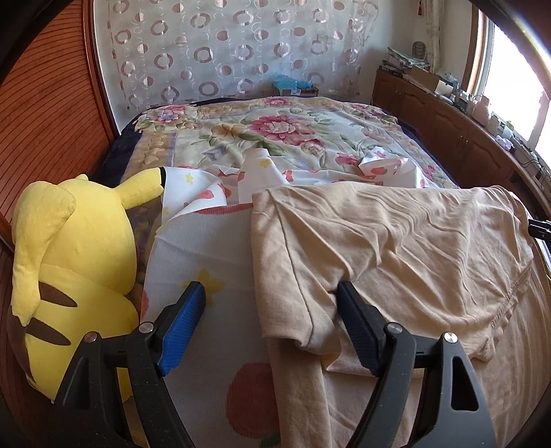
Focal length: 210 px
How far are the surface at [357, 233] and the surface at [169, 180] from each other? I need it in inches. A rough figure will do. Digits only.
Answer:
15
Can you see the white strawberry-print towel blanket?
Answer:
Yes
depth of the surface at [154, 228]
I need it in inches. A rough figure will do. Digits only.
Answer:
16
